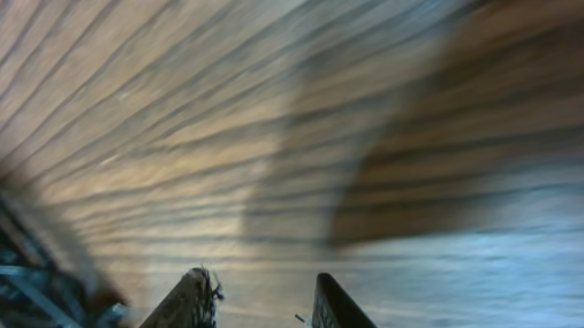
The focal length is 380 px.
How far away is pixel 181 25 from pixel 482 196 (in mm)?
75

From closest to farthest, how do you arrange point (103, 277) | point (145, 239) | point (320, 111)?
point (320, 111) < point (145, 239) < point (103, 277)

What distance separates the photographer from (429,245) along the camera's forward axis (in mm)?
90

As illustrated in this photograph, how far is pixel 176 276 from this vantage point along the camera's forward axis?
147 mm

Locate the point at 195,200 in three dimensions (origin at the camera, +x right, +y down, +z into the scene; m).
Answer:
(-0.031, 0.012, 0.116)

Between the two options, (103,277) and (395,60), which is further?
(103,277)

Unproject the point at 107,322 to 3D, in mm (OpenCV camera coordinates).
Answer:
(-92, 80, 183)

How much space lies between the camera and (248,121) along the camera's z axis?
0.300 feet

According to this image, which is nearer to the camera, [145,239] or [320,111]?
[320,111]

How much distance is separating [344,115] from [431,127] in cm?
1.7

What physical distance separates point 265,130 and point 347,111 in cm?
2.1

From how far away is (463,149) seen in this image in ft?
0.24

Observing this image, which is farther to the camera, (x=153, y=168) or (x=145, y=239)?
(x=145, y=239)

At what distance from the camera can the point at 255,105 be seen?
0.09m

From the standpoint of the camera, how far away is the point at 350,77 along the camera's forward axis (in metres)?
0.07

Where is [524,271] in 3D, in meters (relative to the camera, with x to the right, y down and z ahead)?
(0.050, 0.023, 0.084)

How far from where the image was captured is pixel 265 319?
13.7cm

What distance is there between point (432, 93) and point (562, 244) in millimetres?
40

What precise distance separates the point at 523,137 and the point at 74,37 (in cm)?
11.1

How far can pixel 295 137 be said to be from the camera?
0.290ft

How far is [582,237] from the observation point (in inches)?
2.96

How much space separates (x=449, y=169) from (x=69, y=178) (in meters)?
0.13

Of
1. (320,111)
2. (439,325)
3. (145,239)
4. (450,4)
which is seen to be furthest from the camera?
(145,239)
